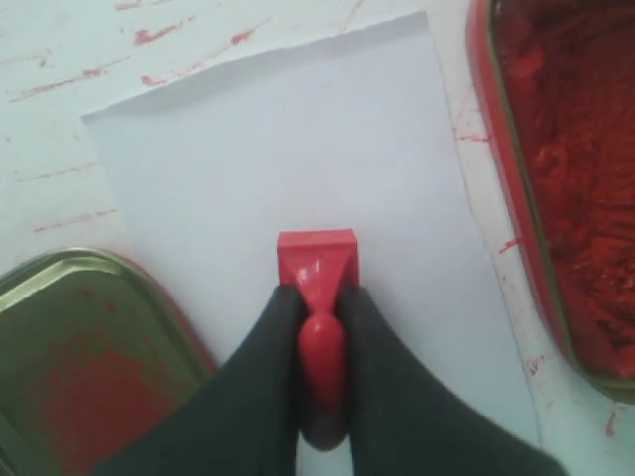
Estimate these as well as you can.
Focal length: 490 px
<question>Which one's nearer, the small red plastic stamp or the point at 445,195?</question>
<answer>The small red plastic stamp</answer>
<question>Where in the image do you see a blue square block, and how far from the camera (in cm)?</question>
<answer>No blue square block in this image</answer>
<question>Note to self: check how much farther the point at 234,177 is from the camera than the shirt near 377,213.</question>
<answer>Can't see any shirt</answer>
